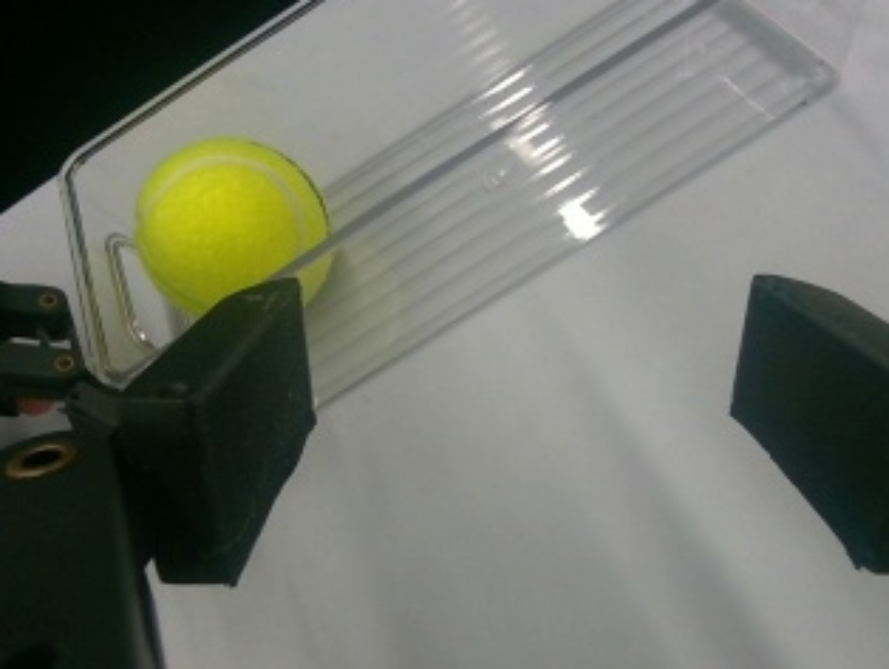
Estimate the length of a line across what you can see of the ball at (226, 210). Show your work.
True span ≈ 6.1 cm
Edges: (142, 267), (295, 165)
Span in pixels = √((295 − 142)² + (267 − 165)²) = 184 px
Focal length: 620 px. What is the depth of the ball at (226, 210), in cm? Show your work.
Distance = focal length × true span ÷ span in pixels = 620 × 6.1 ÷ 184 = 20.6 cm
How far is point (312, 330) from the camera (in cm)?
24.2
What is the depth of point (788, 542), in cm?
16.8
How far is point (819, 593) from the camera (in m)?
0.161
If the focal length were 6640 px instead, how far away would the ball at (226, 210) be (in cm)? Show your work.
Distance = focal length × true span ÷ span in pixels = 6640 × 6.1 ÷ 184 = 220.1 cm
